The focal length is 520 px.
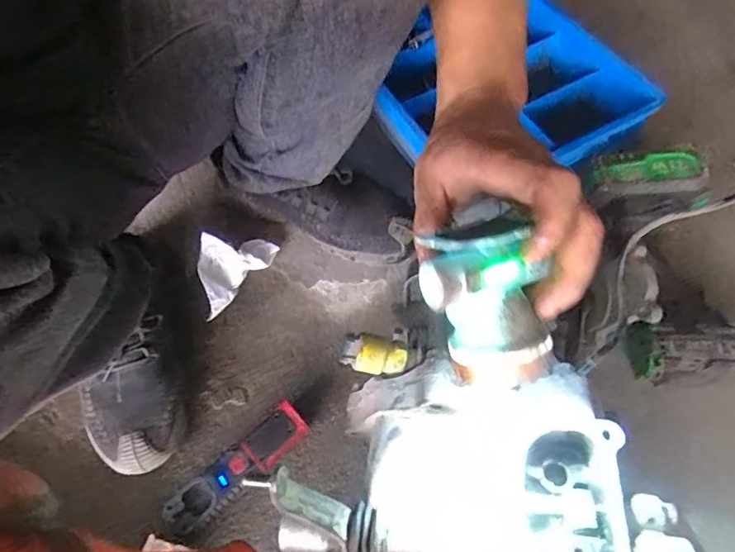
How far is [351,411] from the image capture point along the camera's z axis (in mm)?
441

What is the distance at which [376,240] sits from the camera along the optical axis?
0.599m

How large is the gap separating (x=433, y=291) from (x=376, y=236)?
0.340 m

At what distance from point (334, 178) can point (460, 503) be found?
38.6 centimetres

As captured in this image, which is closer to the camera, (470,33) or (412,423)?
(470,33)

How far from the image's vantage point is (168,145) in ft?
1.503

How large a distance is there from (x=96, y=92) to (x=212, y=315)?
0.285 m

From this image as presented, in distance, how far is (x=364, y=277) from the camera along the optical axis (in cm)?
62.2

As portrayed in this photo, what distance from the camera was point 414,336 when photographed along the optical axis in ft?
1.399

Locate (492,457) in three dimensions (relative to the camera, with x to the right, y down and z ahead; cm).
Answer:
(8.1, 11.7, 33.7)

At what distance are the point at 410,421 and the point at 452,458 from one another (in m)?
0.039

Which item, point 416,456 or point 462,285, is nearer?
point 462,285

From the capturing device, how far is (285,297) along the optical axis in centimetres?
61.8

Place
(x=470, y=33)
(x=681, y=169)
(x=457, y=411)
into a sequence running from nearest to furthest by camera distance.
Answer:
1. (x=470, y=33)
2. (x=457, y=411)
3. (x=681, y=169)

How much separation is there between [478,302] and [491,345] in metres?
0.023

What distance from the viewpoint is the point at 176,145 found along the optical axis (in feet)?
1.523

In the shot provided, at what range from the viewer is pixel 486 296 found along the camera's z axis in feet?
0.873

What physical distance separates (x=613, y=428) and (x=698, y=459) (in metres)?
0.265

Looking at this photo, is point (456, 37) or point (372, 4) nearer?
point (372, 4)

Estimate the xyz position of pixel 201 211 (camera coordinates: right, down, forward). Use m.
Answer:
(-0.224, -0.086, 0.702)

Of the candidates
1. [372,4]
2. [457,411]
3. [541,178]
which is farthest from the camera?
[457,411]

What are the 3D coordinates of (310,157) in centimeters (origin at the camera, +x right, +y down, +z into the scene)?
(-5.5, -11.5, 50.5)

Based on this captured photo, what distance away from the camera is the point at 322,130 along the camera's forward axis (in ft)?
1.519
